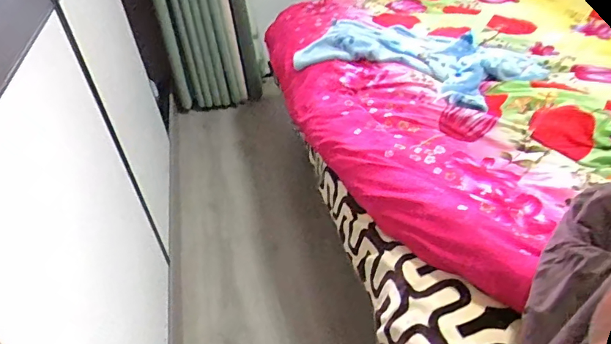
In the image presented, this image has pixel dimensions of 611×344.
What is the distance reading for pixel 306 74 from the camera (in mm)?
1395

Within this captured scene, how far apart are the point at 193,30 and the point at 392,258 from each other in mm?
1560

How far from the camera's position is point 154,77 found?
7.185 ft

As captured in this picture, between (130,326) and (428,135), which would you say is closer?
(428,135)

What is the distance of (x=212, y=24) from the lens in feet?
6.74

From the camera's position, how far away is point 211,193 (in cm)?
186.0

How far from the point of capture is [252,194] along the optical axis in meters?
1.76

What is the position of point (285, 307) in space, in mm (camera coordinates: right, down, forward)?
(-62, 420, 1425)

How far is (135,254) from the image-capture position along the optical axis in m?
1.37

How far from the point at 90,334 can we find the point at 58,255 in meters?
0.30

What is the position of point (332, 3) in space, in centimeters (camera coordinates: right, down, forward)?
(10.4, -65.6, 179.1)

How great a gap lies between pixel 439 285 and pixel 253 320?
0.75 metres

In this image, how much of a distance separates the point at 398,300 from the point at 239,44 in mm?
1631

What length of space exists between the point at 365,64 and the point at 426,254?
709mm

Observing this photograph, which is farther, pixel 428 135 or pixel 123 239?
pixel 123 239

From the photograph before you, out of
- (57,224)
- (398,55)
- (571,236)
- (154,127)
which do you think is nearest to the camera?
(571,236)

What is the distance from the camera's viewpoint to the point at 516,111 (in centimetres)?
113.2

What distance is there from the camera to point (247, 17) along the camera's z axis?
2.05 meters

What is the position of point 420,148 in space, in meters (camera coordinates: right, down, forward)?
(0.263, -0.054, 1.050)

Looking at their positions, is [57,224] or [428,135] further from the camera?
[57,224]

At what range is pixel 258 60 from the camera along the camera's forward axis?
2299 millimetres

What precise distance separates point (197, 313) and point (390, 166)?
2.570ft

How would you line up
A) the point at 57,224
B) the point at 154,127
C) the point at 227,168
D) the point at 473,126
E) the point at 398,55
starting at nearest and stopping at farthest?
1. the point at 473,126
2. the point at 57,224
3. the point at 398,55
4. the point at 154,127
5. the point at 227,168
